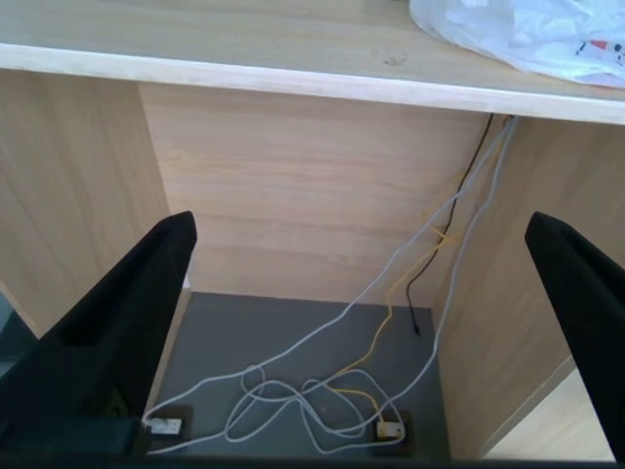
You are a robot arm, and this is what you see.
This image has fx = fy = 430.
Input: How far into the scene is point 259,150, counting from the camera, in millimetres? Digits only.
Output: 967
Input: What is the depth value of point 541,245, in millimetres? Digits only.
Output: 122
Input: Compare the depth of point 365,338 and point 439,113. Which is farther?
Output: point 365,338
Input: how far away is point 541,245 from point 409,216
Use millimetres. Digits only.
Output: 962
Input: What is the distance between the camera and point 201,315, in millimetres? Digits only.
Output: 1295
Input: distance from camera to point 400,288, in millimetres? Digits only.
Output: 1249
Input: Depth estimate for point 409,216, please. Use millimetres. Digits only.
Output: 1067
